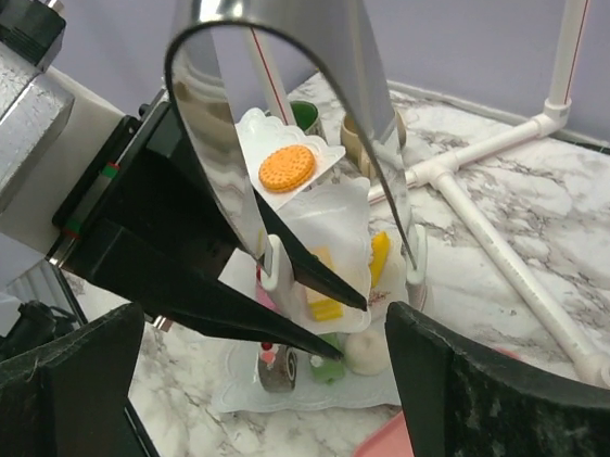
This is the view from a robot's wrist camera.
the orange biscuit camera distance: 0.35 meters
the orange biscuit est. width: 0.05 meters
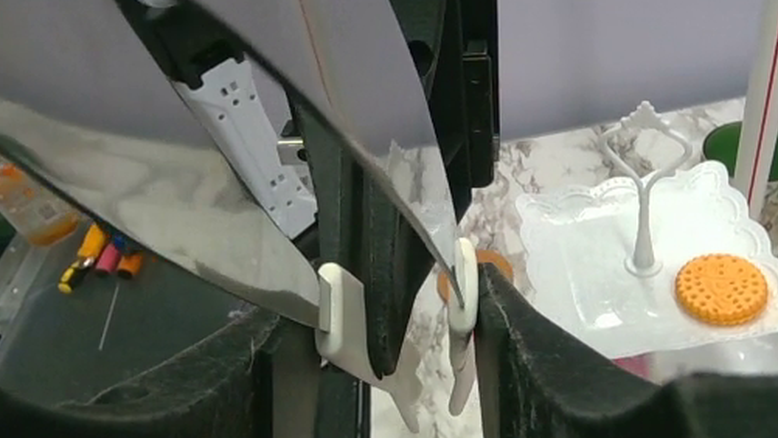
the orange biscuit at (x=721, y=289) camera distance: 0.35 meters
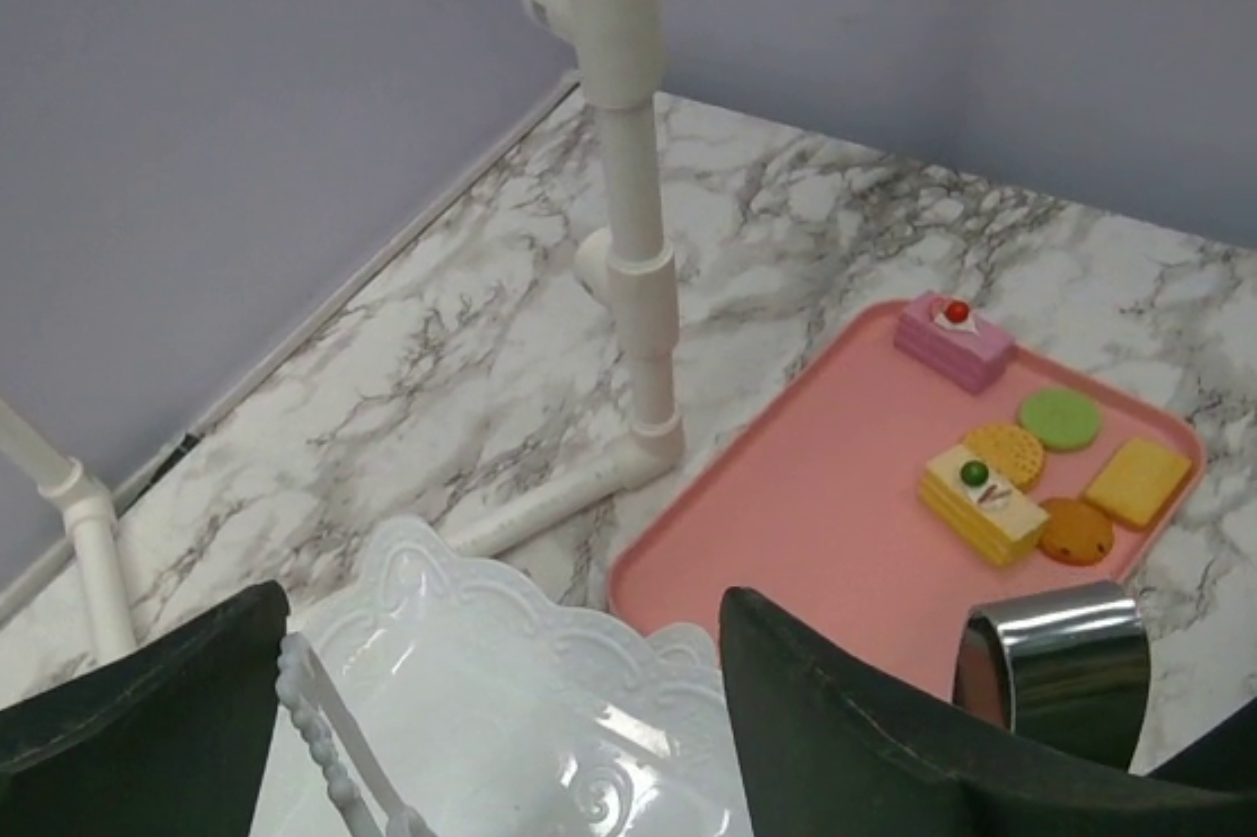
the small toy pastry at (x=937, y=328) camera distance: 0.55 meters
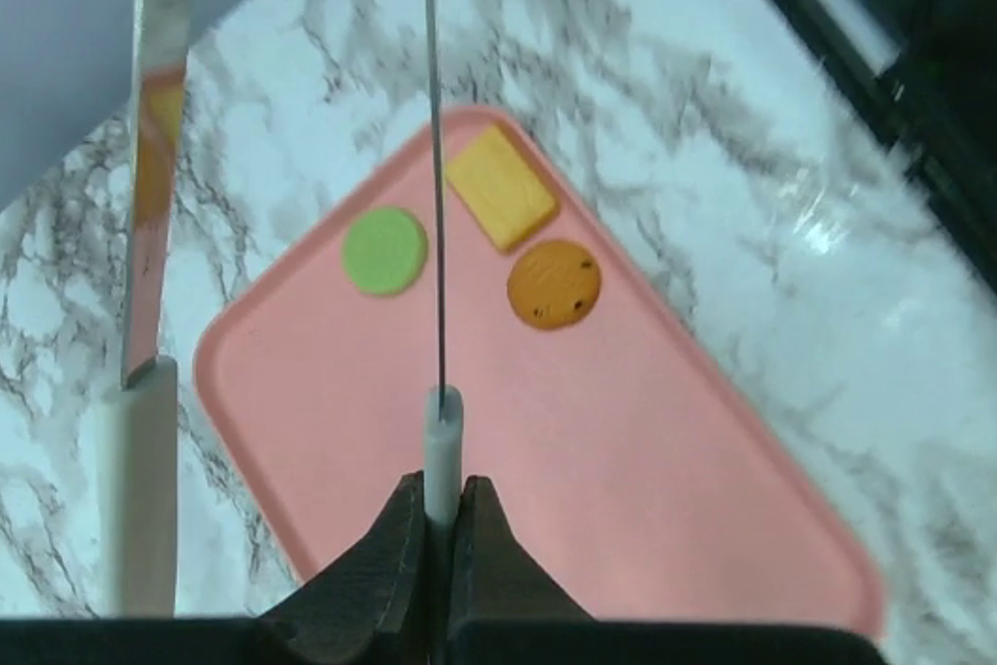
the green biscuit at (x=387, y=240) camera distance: 0.37 meters
